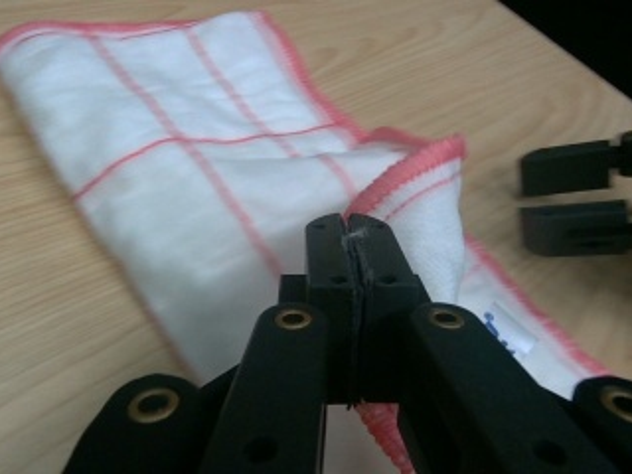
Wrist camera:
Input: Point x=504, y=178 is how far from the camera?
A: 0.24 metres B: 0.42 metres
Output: A
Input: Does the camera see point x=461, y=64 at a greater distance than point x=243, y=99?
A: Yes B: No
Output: A
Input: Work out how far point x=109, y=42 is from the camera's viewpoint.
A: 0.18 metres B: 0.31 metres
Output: A
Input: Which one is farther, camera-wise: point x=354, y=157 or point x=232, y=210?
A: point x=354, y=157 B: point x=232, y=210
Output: A
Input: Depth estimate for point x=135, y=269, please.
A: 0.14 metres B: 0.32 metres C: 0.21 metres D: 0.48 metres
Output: A
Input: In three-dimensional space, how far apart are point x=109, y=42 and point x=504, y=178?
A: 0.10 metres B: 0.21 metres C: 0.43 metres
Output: B
